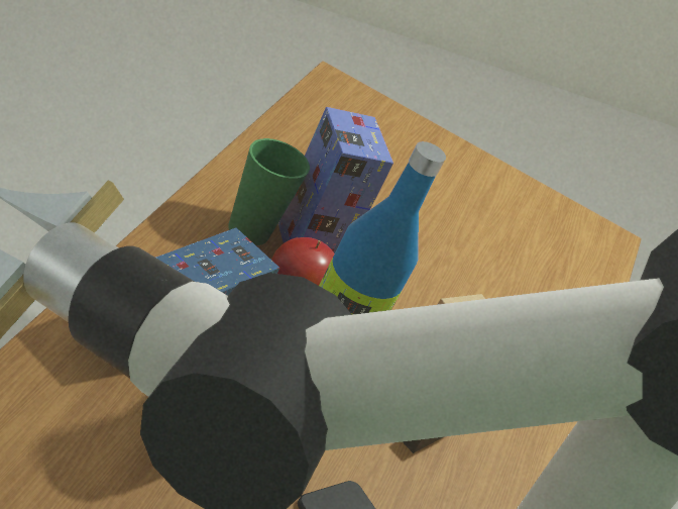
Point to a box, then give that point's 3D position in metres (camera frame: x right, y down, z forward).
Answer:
(338, 178), at (-0.001, -0.085, 1.261)

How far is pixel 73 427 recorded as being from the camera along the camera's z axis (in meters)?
1.032

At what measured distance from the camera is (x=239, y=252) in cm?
120.6

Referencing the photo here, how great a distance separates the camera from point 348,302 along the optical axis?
1.102 meters

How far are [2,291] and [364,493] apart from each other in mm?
482

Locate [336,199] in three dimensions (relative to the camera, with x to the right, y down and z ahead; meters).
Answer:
(-0.003, -0.062, 1.281)

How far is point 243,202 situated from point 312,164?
0.091m

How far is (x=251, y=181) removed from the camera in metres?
1.285

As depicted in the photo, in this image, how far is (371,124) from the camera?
4.299ft

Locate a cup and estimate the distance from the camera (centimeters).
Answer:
(266, 188), 128.0 centimeters

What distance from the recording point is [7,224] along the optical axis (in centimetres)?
258.5

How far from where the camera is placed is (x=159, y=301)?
26.65 inches

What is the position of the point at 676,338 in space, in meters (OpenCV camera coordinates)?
(0.181, 0.045, 0.609)

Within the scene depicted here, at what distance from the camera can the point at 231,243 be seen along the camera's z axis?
1.213 m

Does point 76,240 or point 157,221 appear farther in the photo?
point 157,221

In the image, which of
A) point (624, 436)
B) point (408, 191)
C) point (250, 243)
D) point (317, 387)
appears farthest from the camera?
point (250, 243)

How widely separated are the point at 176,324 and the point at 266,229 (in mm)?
670

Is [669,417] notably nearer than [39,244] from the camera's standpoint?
Yes

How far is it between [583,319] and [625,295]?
3.1cm
